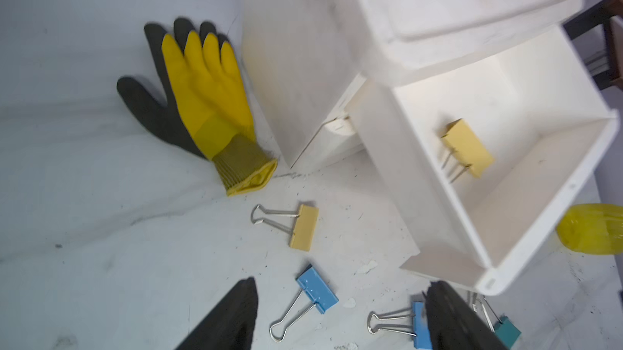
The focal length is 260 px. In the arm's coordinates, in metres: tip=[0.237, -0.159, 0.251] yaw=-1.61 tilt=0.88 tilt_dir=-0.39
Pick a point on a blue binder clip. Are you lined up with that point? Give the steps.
Blue binder clip: at (314, 287)
Going straight down, the gripper lands at: (267, 262)
Offset right in the image ≈ 0.056 m
Offset up in the image ≈ -0.026 m
Image right, in the arm's axes = (cos(yaw), sin(yaw)) = (cos(-1.61), sin(-1.61)) = (-0.039, -0.999)
Image up, in the arm's axes = (-sin(yaw), cos(yaw)) = (0.999, -0.039)
Move = offset right · image right + offset up · image up = 0.056 · (-0.039, -0.999) + (-0.026) · (0.999, -0.039) = (-0.028, -0.055) m
Target = tip + move = (0.237, -0.159) + (-0.028, -0.055) = (0.209, -0.214) m
Length of the move = √((-0.028)² + (-0.055)²) = 0.062 m
Lined up (within 0.02 m)? 0.062 ≥ 0.02, so no
